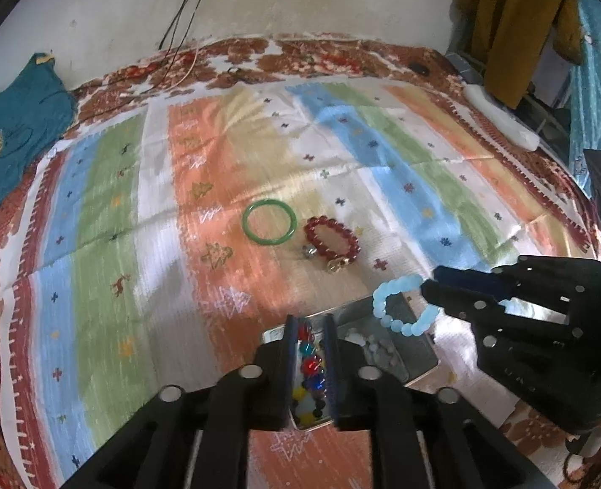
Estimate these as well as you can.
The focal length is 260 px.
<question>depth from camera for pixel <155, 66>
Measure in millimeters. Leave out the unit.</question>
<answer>629</answer>
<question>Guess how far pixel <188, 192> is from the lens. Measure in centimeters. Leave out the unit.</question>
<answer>37.1</answer>
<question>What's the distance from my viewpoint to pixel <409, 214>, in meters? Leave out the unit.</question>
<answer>0.391</answer>
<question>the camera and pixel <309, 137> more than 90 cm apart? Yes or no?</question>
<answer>No.</answer>
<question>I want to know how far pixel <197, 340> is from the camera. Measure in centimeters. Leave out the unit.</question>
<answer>24.4</answer>
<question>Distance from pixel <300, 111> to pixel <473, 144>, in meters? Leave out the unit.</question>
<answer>0.511</answer>
